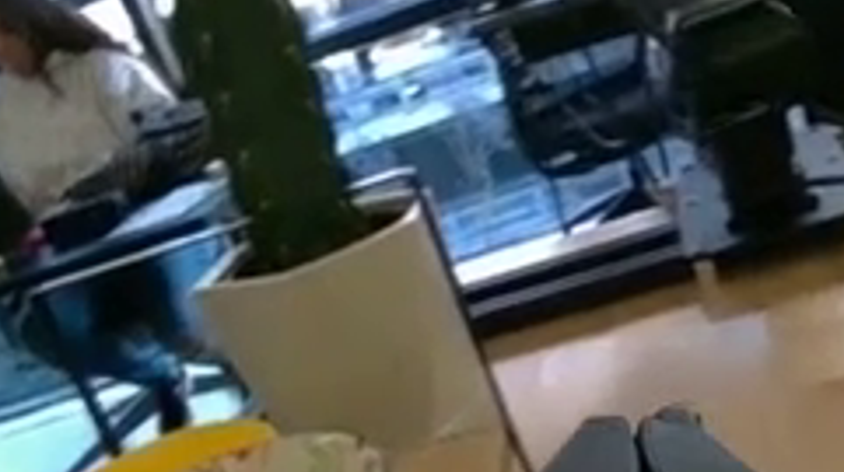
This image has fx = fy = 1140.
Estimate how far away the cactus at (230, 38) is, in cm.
58.4
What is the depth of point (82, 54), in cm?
260.2
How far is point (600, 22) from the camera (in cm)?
124.3
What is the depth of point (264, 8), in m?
0.572
